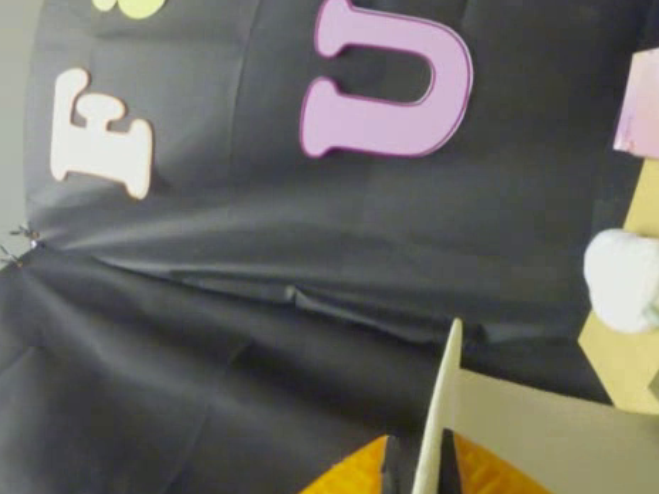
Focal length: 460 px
Which one is less deep in the scene, point (378, 227) or point (90, 479)? -> point (90, 479)
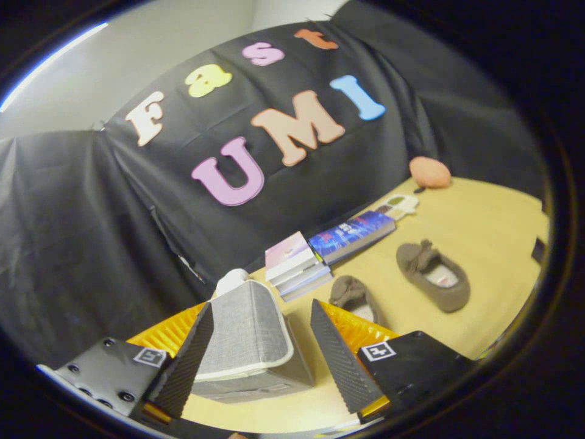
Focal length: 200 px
Which one is less deep in the scene, point (373, 239) or point (366, 117)? -> point (373, 239)
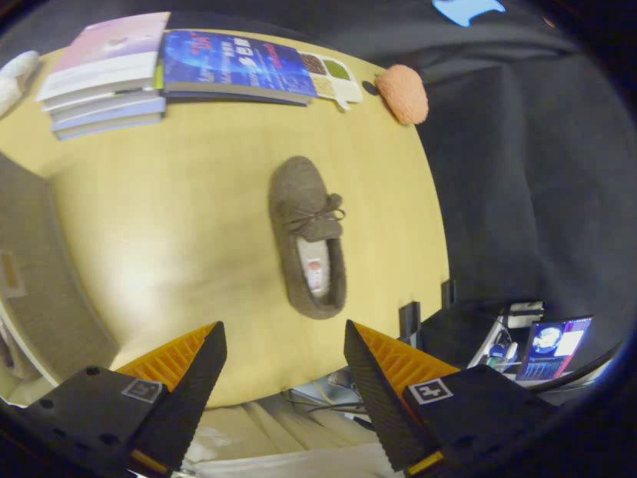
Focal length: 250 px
Which one is less deep in the scene, point (204, 320) or point (356, 65)? -> point (204, 320)
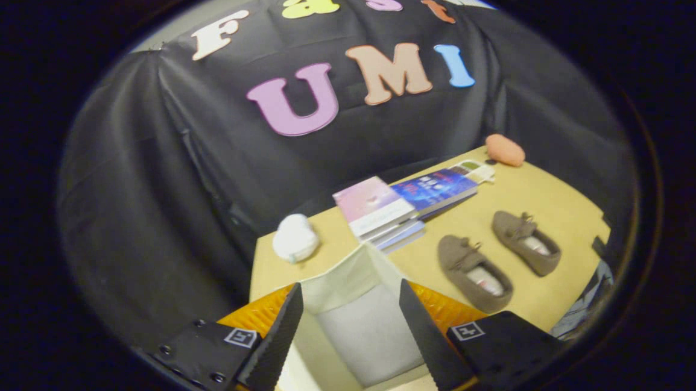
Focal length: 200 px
Which one is less deep in the scene, point (343, 323) or point (441, 161)? -> point (343, 323)
